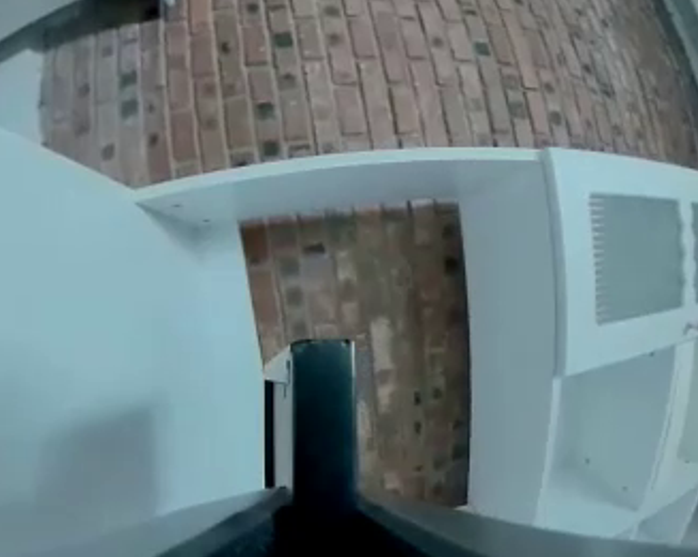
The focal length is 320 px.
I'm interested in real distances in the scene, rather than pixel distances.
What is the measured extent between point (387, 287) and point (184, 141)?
0.540m

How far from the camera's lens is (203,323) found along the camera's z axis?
0.515m

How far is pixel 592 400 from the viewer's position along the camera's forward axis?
0.669 m

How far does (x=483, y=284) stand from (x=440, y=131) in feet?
1.201

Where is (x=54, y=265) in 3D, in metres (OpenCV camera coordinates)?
(-0.213, -0.017, 0.184)

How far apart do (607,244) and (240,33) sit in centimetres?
82.7

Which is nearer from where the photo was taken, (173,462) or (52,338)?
(52,338)

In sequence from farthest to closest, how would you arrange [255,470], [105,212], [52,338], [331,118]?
[331,118] > [255,470] > [105,212] > [52,338]

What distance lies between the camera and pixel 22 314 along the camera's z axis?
0.144m

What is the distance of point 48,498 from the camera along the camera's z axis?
119 mm

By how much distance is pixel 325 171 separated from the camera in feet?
1.245

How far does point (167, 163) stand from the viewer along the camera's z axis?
63.2cm

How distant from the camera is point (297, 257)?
67.0 cm

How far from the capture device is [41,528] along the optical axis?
104mm

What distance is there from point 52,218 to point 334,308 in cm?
54.2

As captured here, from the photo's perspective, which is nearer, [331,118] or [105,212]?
[105,212]

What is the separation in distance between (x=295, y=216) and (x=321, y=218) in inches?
2.09

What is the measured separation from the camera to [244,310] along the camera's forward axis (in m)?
0.576

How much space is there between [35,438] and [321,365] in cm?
19.7

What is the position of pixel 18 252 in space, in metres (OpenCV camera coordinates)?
(-0.209, -0.025, 0.149)

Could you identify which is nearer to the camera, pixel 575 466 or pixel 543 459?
pixel 543 459

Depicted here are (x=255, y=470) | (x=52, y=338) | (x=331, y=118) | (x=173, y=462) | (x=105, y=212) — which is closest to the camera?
(x=52, y=338)

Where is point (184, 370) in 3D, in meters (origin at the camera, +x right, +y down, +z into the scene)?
(-0.222, 0.121, 0.390)
